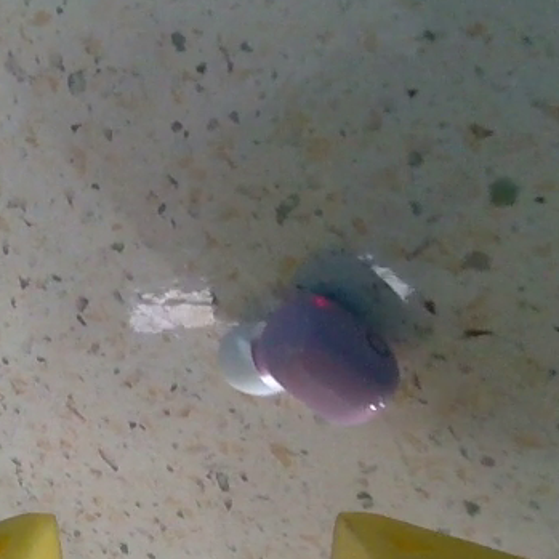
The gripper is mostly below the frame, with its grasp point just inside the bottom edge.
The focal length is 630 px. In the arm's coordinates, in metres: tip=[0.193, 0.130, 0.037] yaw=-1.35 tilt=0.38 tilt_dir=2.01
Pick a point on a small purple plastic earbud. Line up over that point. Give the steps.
Small purple plastic earbud: pixel (314, 353)
Spot straight below the gripper: (251, 425)
Error right in the picture ≈ 0.011 m
Error up in the picture ≈ 0.027 m
Picture right, in the arm's axes = (cos(yaw), sin(yaw)) = (cos(-1.35), sin(-1.35)) = (0.219, -0.976)
Picture up, in the arm's axes = (-sin(yaw), cos(yaw)) = (0.976, 0.219)
Move = error right × picture right + error up × picture up = 0.011 × (0.219, -0.976) + 0.027 × (0.976, 0.219) = (0.029, -0.005) m
New position = tip + move = (0.193, 0.130) + (0.029, -0.005) = (0.222, 0.125) m
Distance to move = √(0.029² + (-0.005)²) = 0.029 m
Lined up to begin with (within 0.02 m)? 0.029 ≥ 0.02, so no
